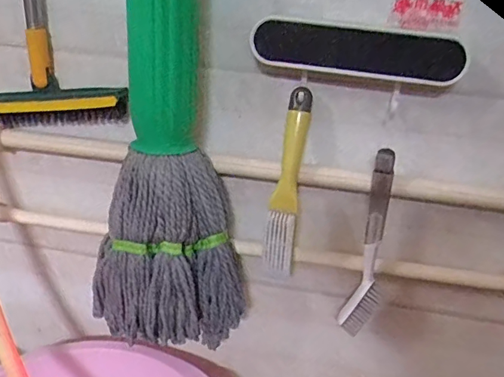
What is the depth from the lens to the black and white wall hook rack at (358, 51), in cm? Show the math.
Opposite edges: (249, 39), (467, 64)
Physical size across the view ≈ 23.4 cm
Apparent size = √((467 − 249)² + (64 − 39)²) = 219 px
Focal length ≈ 470 px
Distance from the camera = focal length × physical size ÷ apparent size = 470 × 23.4 ÷ 219 = 50.2 cm
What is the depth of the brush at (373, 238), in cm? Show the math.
Opposite edges: (394, 152), (350, 335)
Physical size across the view ≈ 23.1 cm
Apparent size = √((394 − 350)² + (335 − 152)²) = 188 px
Distance from the camera = focal length × physical size ÷ apparent size = 470 × 23.1 ÷ 188 = 57.8 cm
